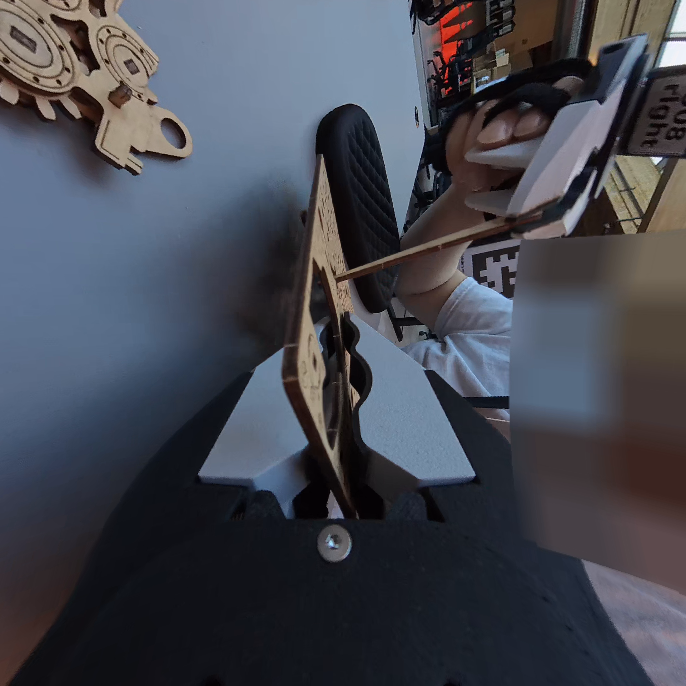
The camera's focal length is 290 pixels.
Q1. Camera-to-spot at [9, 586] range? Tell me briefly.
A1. Somewhere near 7.5 cm.

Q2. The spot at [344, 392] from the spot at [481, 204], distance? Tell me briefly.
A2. Somewhere around 14.7 cm.

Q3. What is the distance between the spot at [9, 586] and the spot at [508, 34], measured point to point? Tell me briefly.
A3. Somewhere around 748.9 cm.

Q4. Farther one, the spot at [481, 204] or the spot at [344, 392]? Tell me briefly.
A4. The spot at [481, 204], it's more distant.

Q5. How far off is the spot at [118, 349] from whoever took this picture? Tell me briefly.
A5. Roughly 9.7 cm from the viewpoint.

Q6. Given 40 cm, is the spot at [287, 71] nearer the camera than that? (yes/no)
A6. yes

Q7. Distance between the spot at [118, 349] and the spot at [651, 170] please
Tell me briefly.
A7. That's roughly 764.1 cm.

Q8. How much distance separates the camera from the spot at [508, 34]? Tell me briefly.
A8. Somewhere near 474.0 cm.

